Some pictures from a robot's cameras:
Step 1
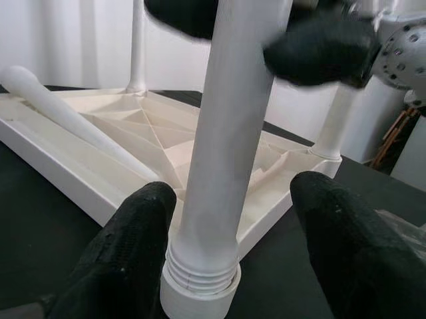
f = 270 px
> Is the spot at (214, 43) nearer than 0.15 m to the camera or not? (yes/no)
yes
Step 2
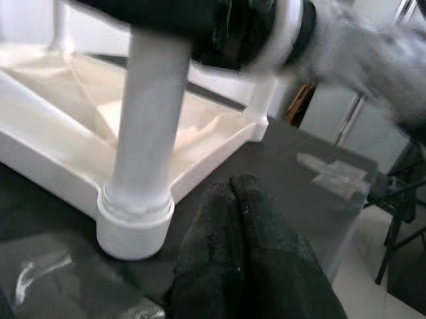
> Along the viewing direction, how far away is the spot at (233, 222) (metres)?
0.068
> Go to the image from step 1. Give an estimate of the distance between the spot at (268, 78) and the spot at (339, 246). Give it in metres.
0.070
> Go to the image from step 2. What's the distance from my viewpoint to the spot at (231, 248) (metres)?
0.063
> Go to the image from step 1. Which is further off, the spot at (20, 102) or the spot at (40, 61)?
spot at (40, 61)
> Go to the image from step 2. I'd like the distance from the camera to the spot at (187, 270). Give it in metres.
0.063
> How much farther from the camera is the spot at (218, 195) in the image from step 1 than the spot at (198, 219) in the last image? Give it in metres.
0.055
